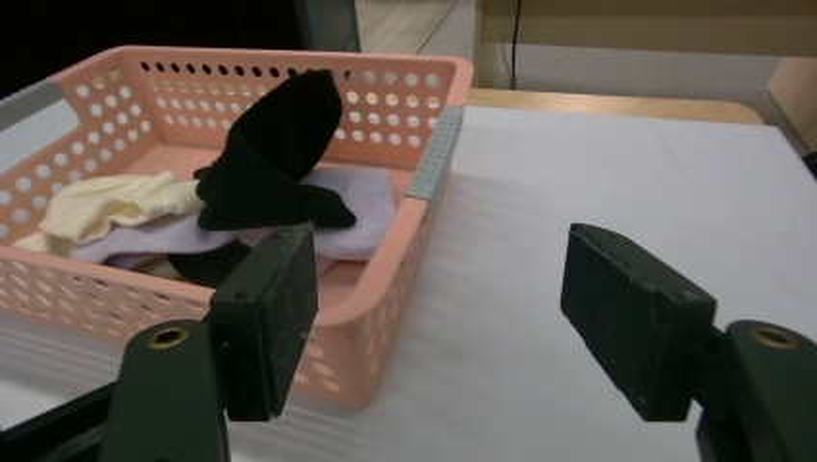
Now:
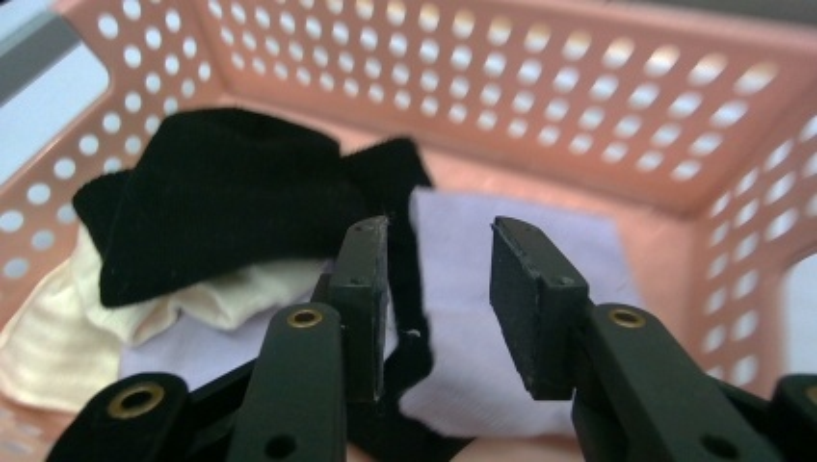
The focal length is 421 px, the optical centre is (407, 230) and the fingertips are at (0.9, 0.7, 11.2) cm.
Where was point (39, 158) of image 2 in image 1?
[25, 163]
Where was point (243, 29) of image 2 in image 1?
[172, 97]
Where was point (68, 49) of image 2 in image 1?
[54, 101]
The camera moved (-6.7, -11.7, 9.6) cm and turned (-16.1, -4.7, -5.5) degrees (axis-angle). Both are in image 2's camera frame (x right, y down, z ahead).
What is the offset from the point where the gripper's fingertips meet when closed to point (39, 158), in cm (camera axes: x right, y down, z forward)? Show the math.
Match in image 1: (25, 163)
Lens distortion: small
With the camera's turn undone = (25, 163) rotated by (16.1, 4.7, 5.5) degrees = (64, 5)
Disparity in y = 5 - 158 = -153 px
Pixels from centre = 5 - 230 = -225 px
Depth = (focal length * move down - pixels from centre * move ahead) / disparity = (421 * (-11.7) - (-225) * 9.6) / (-153) = (-4925.7 - (-2160)) / (-153) = -2765.7 / (-153) = 18.1 cm
Right of the camera: about -16.0 cm
Down from the camera: about -3.1 cm
From the fingertips = (right, down, depth) - fingertips = (-16.0, -3.1, 18.1) - (0.9, 0.7, 11.2) = (-16.9, -3.8, 6.9) cm
Between the fingers? no
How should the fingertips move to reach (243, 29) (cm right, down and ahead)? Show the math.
Match in image 1: (172, 97)
Lens distortion: small
With the camera's turn undone = (172, 97) rotated by (16.1, 4.7, 5.5) degrees = (206, -64)
Disparity in y = -64 - 29 = -93 px
Pixels from centre = -64 - 230 = -294 px
Depth = (focal length * move down - pixels from centre * move ahead) / disparity = (421 * (-11.7) - (-294) * 9.6) / (-93) = (-4925.7 - (-2822.4)) / (-93) = -2103.3 / (-93) = 22.6 cm
Right of the camera: about -8.9 cm
Down from the camera: about -11.0 cm
From the fingertips = (right, down, depth) - fingertips = (-8.9, -11.0, 22.6) - (0.9, 0.7, 11.2) = (-9.8, -11.7, 11.4) cm
Between the fingers? no
